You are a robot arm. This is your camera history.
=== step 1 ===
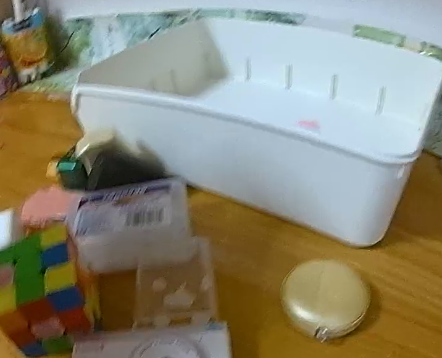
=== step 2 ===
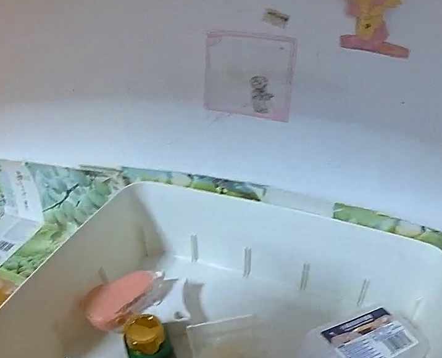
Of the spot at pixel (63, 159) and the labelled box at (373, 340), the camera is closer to the labelled box at (373, 340).
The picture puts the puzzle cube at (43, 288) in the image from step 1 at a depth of 18.0 centimetres.
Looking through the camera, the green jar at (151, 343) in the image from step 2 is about 26.4 centimetres away.
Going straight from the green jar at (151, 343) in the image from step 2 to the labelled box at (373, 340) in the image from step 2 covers 16.6 centimetres.
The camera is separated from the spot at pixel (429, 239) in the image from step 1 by 26.4 centimetres.
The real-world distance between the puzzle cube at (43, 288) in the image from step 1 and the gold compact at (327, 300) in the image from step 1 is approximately 16.0 centimetres.
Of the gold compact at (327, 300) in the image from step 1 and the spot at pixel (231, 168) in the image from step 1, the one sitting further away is the spot at pixel (231, 168) in the image from step 1.
